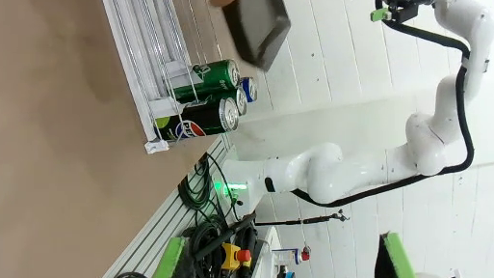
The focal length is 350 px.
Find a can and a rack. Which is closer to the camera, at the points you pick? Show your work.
Can: pixel (216, 117), depth ≈ 52.6 cm
Rack: pixel (155, 4), depth ≈ 62.8 cm
Comparison: 52.6 < 62.8
Closer: can
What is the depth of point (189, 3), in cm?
77.7
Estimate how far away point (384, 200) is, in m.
2.15
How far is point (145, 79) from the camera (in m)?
0.58
